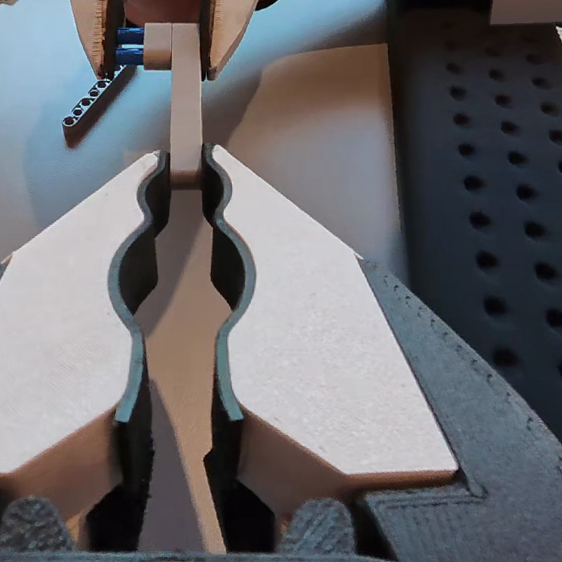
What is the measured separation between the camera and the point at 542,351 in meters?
0.236

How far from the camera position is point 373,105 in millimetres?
325

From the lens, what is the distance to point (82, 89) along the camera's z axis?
0.290m

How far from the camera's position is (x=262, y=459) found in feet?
0.243

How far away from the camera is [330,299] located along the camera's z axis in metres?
0.091

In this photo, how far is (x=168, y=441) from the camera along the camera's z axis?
0.211m

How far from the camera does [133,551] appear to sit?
0.192m

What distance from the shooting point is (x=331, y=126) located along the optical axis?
31.0 cm
